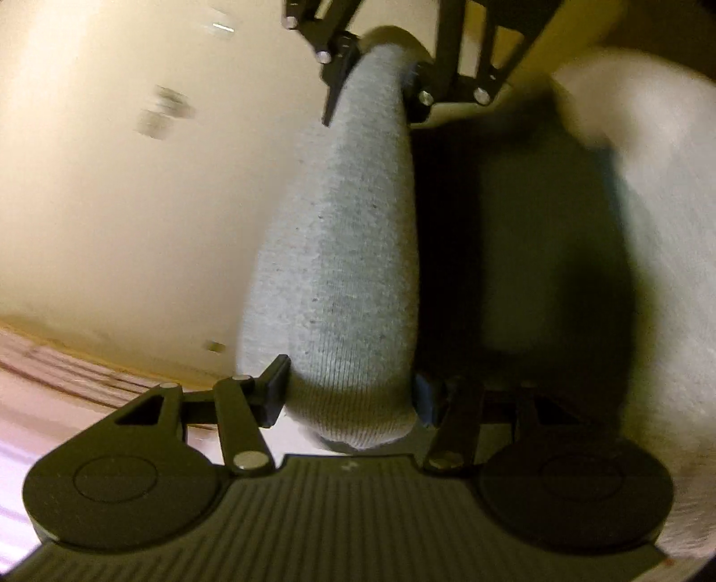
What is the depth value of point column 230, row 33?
Roughly 72.3 cm from the viewpoint.
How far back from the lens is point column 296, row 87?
Its depth is about 93.7 cm.
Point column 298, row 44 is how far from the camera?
Depth: 81.4 cm.
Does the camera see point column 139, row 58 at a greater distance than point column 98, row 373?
No.
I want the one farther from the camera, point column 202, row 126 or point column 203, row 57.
I think point column 202, row 126.
